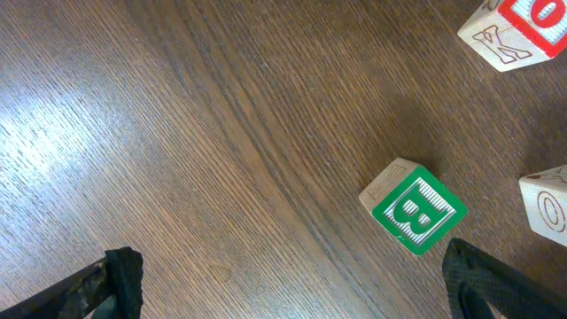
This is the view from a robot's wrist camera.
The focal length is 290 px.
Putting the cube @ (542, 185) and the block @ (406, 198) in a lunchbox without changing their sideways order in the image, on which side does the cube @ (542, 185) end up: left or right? Right
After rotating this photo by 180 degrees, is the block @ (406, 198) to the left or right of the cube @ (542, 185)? Right
